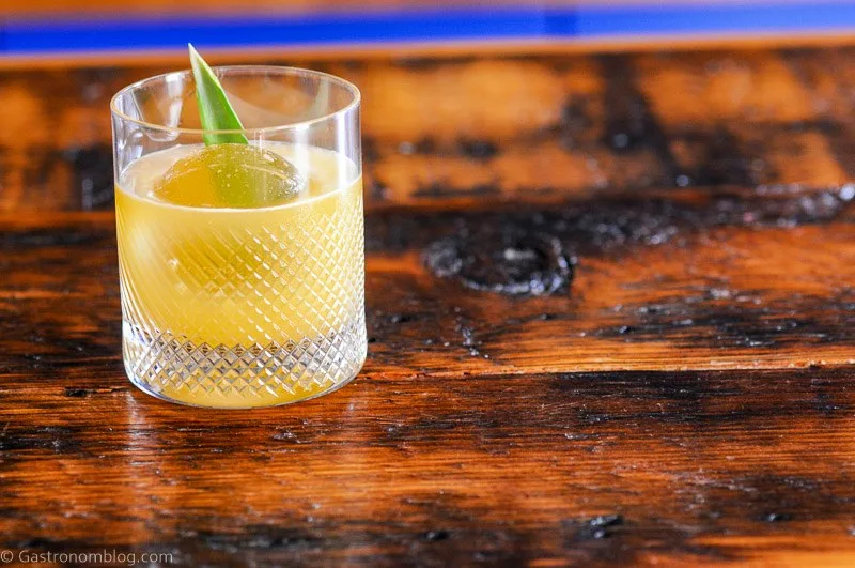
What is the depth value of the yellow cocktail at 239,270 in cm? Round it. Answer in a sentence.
It's roughly 61 centimeters from the lens.

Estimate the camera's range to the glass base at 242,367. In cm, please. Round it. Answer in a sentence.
The depth is 62 centimeters.

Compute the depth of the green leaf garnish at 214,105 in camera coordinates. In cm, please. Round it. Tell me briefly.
62 centimeters from the camera.

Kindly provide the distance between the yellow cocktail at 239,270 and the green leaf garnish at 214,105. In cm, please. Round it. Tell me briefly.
Somewhere around 6 centimeters.

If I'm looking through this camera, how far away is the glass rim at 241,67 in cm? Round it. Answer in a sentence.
It's about 66 centimeters away.

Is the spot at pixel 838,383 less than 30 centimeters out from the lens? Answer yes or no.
no

